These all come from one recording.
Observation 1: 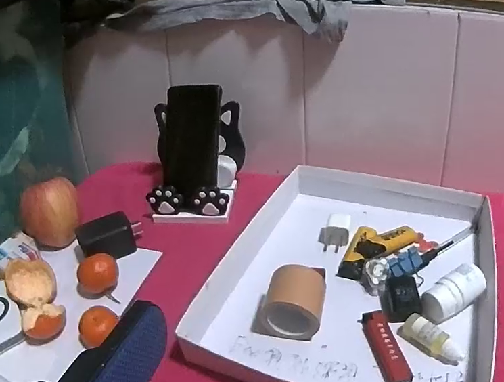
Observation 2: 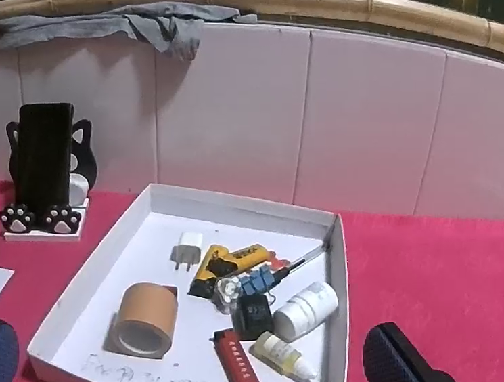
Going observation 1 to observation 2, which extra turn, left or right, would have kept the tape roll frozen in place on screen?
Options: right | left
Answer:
left
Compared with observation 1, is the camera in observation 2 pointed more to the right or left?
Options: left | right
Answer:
right
